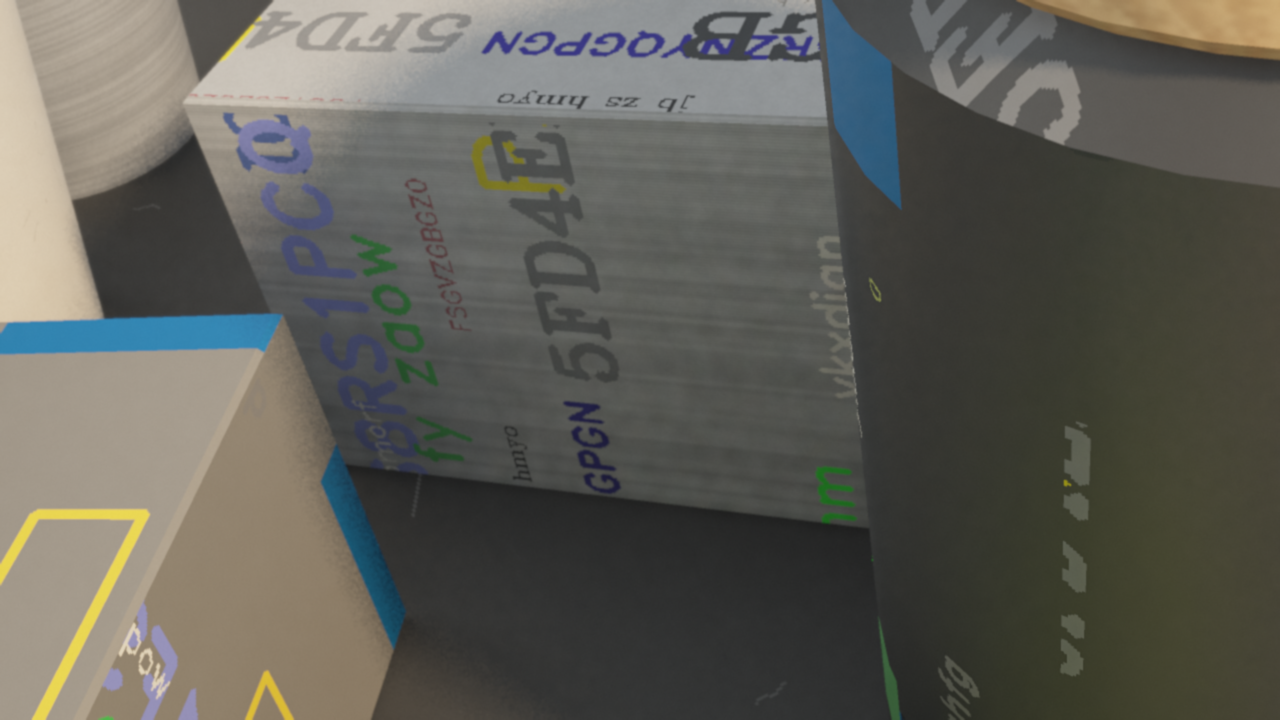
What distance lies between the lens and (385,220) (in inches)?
9.05

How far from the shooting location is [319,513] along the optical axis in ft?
0.708

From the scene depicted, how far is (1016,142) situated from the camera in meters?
0.098

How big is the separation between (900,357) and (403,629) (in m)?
0.140

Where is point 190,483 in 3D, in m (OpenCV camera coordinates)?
(-0.053, 0.015, 0.183)

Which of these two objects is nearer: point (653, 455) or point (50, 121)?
point (653, 455)

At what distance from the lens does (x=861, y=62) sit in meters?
0.110

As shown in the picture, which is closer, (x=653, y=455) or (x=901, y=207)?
(x=901, y=207)

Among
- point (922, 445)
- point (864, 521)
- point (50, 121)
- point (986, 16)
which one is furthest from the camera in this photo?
point (50, 121)

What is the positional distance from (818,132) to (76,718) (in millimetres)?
109

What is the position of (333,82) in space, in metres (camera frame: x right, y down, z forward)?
(-0.044, -0.040, 0.222)

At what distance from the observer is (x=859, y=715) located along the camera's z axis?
0.219 m

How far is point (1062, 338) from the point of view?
10.5cm

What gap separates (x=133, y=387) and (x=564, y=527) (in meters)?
0.081

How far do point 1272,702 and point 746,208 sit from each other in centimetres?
10.6

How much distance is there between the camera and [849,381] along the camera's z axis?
0.732 feet

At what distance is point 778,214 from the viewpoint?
0.206 m
